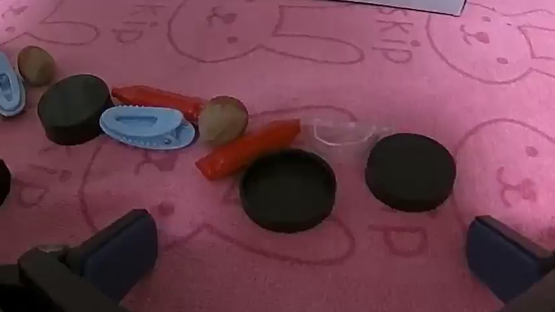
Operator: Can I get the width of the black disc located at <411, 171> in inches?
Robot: 1.3 inches
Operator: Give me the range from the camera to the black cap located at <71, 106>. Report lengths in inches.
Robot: 7.4 inches
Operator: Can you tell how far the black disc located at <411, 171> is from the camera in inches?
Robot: 6.9 inches
